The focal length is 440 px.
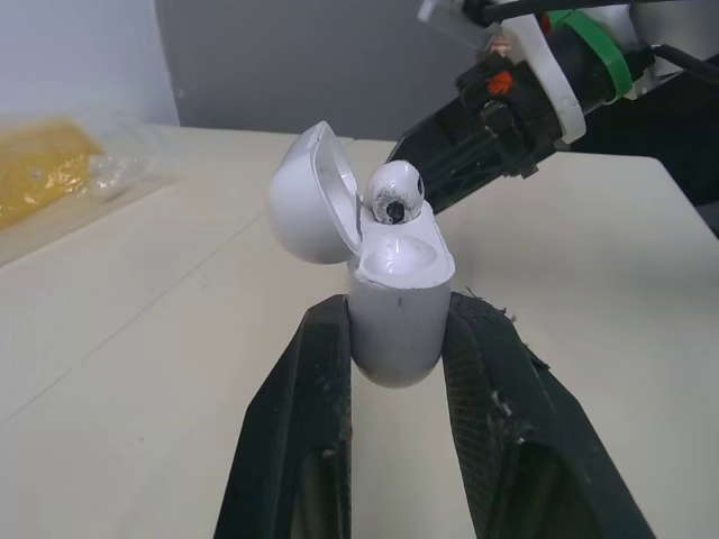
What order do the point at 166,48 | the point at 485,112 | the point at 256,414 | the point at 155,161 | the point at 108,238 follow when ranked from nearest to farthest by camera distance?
1. the point at 256,414
2. the point at 485,112
3. the point at 108,238
4. the point at 155,161
5. the point at 166,48

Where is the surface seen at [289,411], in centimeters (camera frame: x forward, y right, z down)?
(6.3, -1.0, 2.0)

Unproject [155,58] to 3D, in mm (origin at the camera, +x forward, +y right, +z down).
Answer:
(780, -366, -375)

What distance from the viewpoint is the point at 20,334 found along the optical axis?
266 mm

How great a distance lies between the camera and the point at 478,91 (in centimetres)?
18.5

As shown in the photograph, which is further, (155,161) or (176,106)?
(176,106)

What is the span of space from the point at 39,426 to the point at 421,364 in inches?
8.45

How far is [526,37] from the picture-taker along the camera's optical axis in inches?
7.03

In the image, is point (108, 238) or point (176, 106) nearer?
point (108, 238)

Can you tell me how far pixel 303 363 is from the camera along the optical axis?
70 mm

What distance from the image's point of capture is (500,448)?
61mm

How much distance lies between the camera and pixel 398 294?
7.7 centimetres

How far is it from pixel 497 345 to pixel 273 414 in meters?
0.037

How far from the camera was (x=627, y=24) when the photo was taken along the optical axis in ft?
0.594

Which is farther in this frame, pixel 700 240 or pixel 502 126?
pixel 700 240

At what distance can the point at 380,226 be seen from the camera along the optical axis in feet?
0.292

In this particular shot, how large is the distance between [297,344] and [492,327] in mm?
34

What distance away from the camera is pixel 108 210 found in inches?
16.56

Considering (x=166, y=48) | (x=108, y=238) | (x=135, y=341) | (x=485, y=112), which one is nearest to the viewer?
(x=485, y=112)

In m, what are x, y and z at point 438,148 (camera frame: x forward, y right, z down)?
(0.191, 0.034, -0.052)

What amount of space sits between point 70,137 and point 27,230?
5.34 inches

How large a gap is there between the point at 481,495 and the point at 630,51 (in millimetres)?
194

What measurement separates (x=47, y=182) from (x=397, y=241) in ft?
1.538
